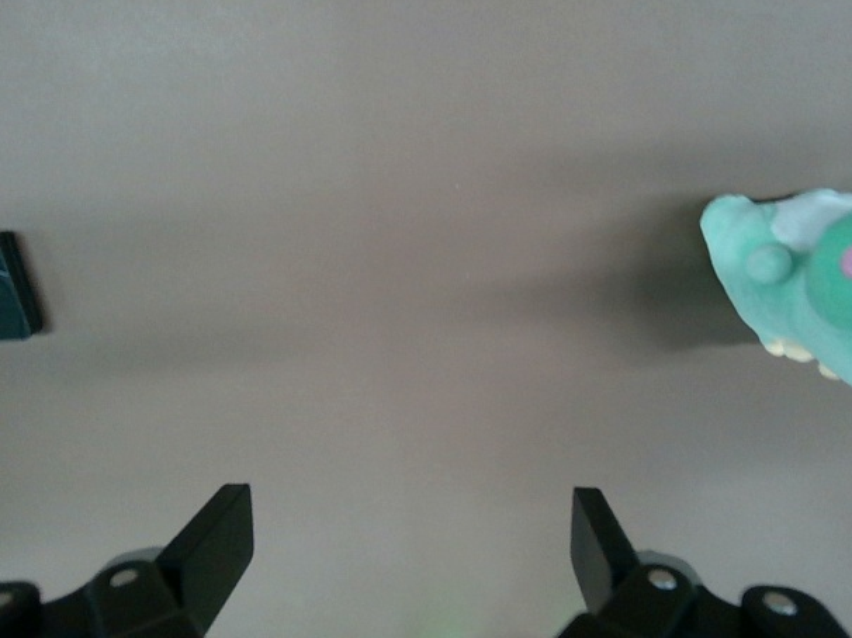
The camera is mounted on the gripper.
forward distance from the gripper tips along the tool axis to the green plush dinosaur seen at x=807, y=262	6.0 in.
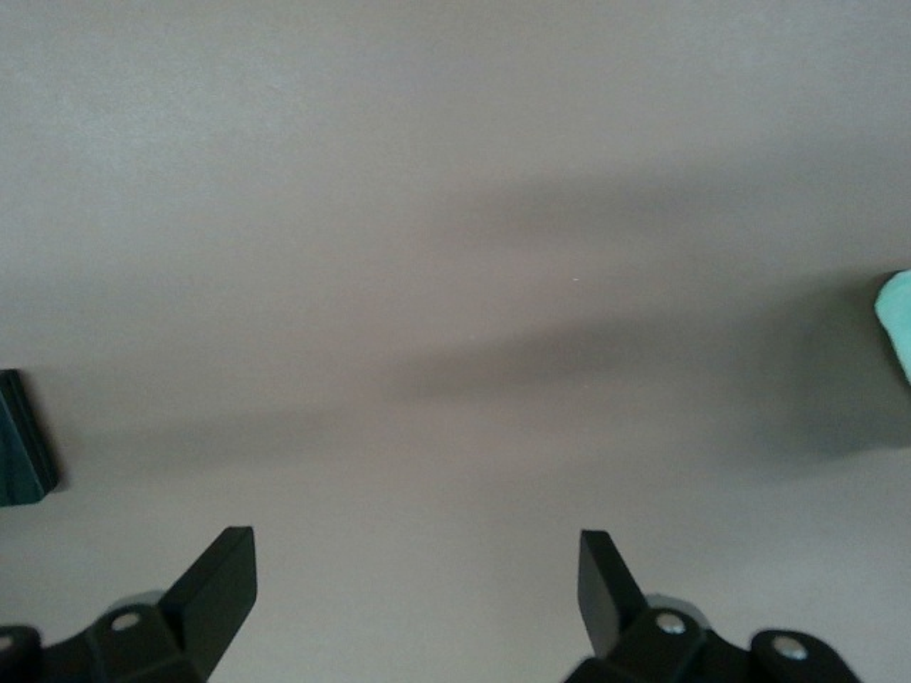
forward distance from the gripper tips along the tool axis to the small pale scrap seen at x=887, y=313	6.5 in.
